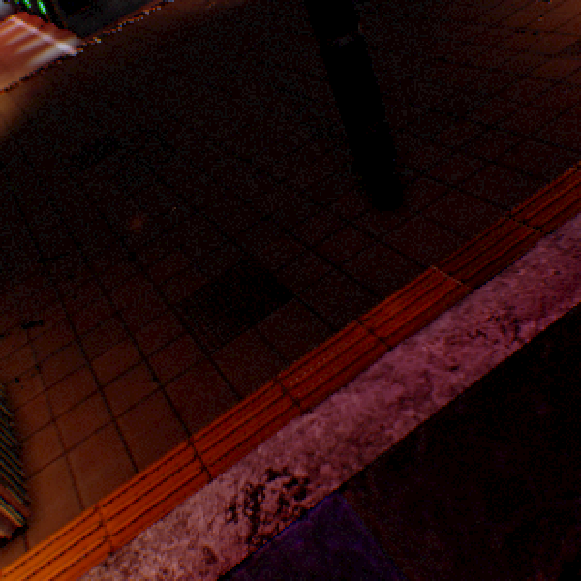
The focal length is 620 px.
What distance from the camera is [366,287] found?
132 inches

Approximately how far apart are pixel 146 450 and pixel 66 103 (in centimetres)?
643

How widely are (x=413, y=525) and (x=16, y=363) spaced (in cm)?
275

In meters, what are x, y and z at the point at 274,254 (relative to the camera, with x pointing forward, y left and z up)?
(3.85, 0.12, 0.23)

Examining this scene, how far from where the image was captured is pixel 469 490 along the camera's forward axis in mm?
2376

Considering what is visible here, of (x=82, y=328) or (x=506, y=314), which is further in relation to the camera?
(x=82, y=328)

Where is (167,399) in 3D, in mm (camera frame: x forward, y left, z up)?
(3207, 649, -561)

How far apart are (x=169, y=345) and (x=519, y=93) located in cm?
289

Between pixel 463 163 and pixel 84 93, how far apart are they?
5993 mm

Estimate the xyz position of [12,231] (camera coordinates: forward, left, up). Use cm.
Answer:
(549, 256, 55)

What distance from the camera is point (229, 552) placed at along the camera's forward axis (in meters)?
2.40

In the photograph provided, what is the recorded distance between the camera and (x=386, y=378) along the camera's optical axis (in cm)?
277

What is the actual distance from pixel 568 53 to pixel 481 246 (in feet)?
6.94

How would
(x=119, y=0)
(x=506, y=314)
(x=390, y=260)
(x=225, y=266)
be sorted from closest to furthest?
(x=506, y=314) < (x=390, y=260) < (x=225, y=266) < (x=119, y=0)

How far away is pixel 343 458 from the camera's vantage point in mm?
2543

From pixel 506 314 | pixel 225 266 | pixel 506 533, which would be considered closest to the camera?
pixel 506 533

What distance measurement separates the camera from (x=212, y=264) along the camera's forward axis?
3995 millimetres

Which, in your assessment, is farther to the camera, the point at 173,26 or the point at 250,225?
the point at 173,26

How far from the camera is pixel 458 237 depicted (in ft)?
11.1

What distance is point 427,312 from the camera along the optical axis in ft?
10.0

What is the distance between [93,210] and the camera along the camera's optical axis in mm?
5227

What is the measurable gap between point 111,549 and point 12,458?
752 millimetres

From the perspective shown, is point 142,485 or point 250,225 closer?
point 142,485
